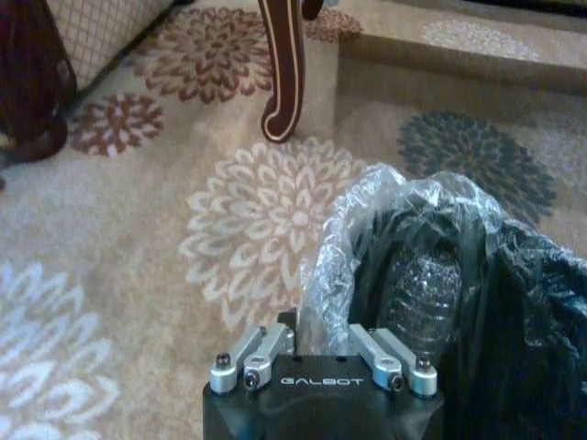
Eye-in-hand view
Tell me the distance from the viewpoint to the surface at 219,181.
641 millimeters.
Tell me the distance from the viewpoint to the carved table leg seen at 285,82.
647 millimeters.
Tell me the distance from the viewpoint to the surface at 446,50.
1125 millimeters.
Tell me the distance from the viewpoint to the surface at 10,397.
383 millimeters.
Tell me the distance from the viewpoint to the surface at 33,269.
488 millimeters.
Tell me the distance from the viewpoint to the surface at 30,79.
572 millimeters.
